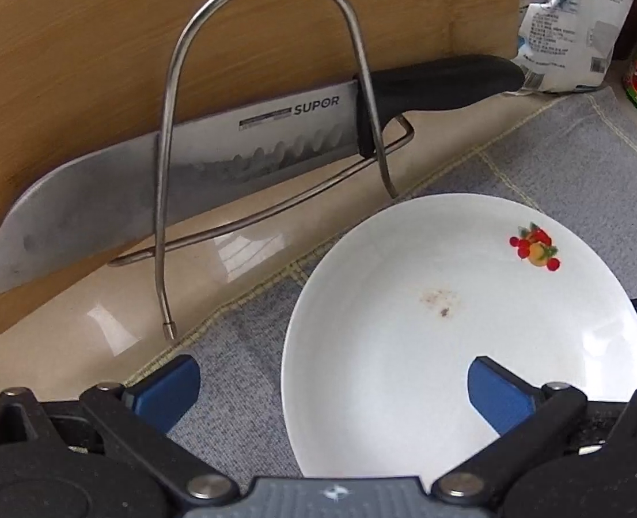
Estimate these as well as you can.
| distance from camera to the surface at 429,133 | 27.5cm |
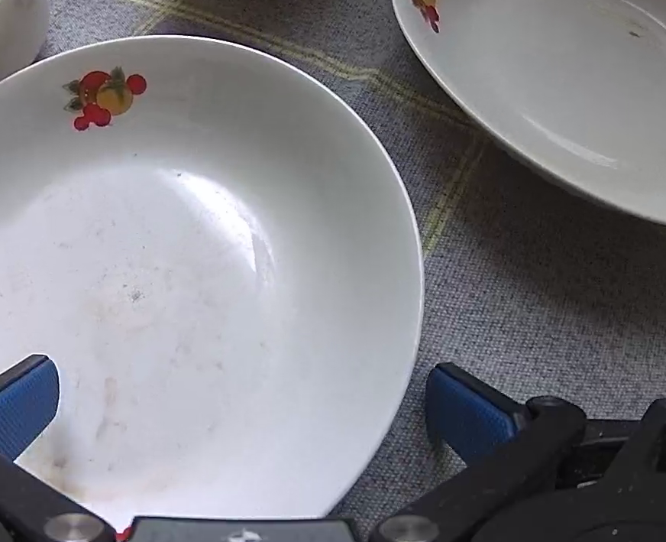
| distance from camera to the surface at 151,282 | 16.9cm |
